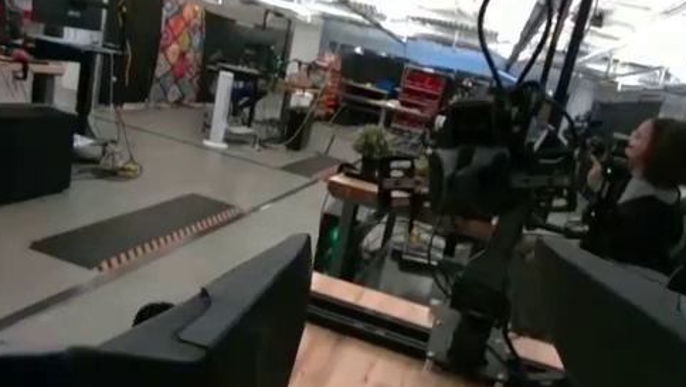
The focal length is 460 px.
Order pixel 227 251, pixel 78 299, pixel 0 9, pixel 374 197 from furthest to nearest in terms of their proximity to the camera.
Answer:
pixel 0 9 → pixel 227 251 → pixel 78 299 → pixel 374 197

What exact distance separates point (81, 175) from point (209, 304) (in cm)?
430.3

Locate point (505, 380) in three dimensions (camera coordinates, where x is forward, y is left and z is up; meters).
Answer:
(0.671, -0.243, -0.280)

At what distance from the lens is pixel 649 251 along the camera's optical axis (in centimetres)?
173.9

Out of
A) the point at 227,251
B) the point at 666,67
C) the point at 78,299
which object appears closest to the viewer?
the point at 78,299

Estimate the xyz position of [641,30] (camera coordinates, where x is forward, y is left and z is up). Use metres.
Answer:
(4.353, -3.069, 1.678)

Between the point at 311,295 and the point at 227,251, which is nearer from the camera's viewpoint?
the point at 311,295

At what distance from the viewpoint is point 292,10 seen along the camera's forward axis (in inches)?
220.95

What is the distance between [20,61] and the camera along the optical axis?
10.900 feet

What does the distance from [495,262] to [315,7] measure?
5417mm

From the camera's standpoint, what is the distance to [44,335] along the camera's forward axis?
6.462 feet

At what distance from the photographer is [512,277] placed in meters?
0.69

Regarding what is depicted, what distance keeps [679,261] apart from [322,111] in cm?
471.8

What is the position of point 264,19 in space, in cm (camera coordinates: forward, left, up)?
(565.5, 94.7, 213.4)

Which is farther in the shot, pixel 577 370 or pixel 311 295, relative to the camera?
pixel 311 295

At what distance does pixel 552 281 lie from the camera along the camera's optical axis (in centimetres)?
9.3

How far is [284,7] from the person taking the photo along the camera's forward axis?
18.463 ft

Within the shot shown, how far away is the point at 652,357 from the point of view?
0.06 m

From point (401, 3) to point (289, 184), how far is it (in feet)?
8.10

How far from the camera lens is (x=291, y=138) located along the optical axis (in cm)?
597.8

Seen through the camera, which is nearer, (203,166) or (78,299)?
(78,299)

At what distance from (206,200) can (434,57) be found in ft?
10.18

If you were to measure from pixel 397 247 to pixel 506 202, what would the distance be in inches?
94.12
